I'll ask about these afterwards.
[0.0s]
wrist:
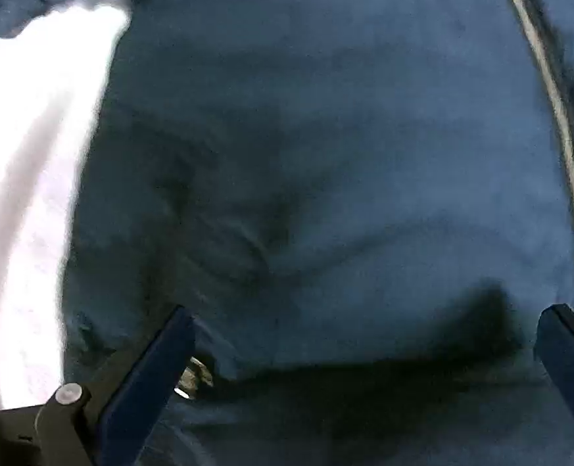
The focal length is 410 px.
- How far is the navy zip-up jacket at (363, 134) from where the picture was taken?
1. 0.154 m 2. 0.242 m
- 1.
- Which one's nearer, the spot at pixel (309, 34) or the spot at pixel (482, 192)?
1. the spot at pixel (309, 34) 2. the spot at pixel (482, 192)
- 2.
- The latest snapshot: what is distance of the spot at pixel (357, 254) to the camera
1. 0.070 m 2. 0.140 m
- 2.
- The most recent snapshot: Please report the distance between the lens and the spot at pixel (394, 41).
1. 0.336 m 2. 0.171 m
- 2.
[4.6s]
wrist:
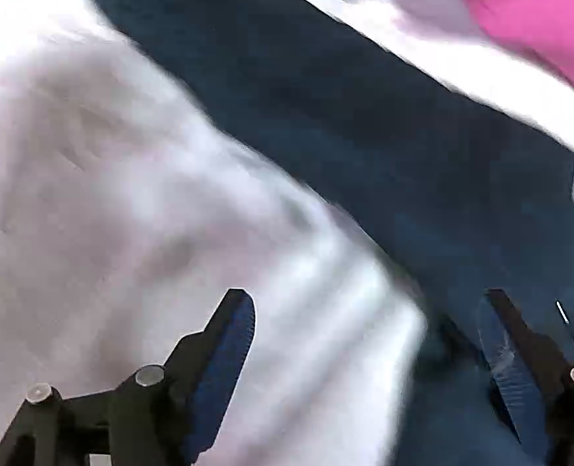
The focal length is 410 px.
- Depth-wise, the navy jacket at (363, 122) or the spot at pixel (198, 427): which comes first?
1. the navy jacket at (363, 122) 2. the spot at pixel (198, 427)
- 2.
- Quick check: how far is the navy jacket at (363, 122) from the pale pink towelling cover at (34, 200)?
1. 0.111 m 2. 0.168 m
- 2.
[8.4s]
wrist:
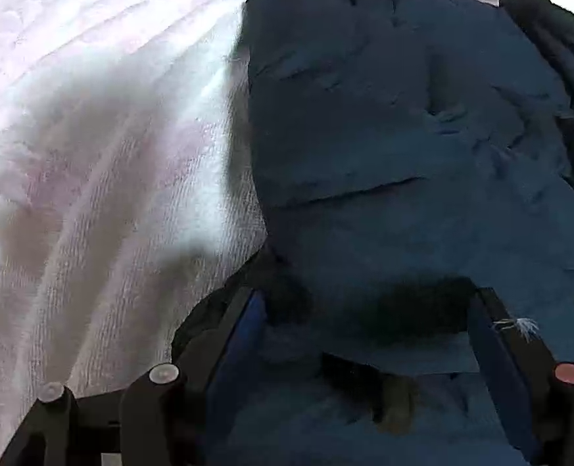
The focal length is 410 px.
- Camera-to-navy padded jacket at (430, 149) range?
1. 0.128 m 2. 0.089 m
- 1.
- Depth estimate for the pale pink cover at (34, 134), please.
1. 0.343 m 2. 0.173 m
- 2.
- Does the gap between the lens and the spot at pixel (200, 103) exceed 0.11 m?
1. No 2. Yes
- 2.
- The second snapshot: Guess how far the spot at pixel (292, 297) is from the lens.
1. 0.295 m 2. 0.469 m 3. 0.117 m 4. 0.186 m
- 4.
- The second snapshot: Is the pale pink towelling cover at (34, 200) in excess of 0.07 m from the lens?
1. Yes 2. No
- 1.
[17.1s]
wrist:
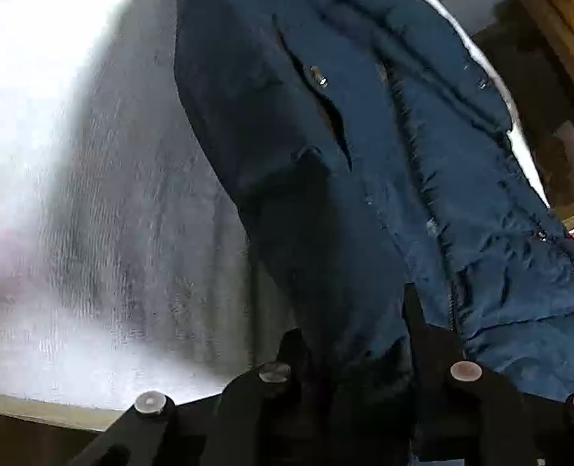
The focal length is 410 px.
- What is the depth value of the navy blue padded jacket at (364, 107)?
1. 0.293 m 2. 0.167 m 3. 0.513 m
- 1.
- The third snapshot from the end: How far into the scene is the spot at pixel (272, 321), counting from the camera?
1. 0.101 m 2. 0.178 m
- 2.
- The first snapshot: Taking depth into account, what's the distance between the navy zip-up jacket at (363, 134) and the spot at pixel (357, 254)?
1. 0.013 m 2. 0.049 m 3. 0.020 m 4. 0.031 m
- 2.
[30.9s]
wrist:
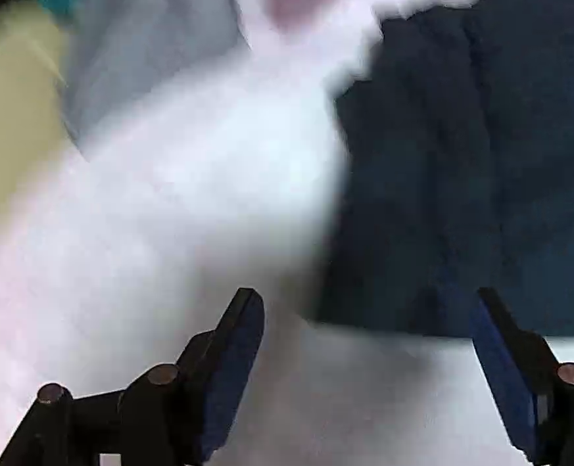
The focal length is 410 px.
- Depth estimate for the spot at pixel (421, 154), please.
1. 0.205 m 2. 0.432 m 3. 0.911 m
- 1.
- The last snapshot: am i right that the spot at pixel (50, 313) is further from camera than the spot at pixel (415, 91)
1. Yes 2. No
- 1.
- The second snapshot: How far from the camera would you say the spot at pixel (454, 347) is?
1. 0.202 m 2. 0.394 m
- 1.
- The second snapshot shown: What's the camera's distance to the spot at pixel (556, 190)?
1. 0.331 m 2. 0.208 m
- 2.
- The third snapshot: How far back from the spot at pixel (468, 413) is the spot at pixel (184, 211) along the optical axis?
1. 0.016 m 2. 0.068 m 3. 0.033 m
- 3.
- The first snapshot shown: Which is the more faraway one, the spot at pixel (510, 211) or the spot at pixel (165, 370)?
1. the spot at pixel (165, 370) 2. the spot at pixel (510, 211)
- 2.
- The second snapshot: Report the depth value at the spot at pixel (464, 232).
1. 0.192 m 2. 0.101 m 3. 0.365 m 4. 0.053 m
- 1.
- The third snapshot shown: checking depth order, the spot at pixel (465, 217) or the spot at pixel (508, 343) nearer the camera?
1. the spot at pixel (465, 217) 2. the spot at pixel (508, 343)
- 2.
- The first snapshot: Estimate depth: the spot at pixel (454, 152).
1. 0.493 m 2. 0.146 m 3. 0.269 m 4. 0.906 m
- 2.
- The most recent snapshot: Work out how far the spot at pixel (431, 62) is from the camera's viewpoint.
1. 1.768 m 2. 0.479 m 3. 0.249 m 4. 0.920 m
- 3.
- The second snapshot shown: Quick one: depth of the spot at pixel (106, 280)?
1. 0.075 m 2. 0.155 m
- 2.
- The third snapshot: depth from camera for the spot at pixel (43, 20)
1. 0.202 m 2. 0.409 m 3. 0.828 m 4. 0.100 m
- 1.
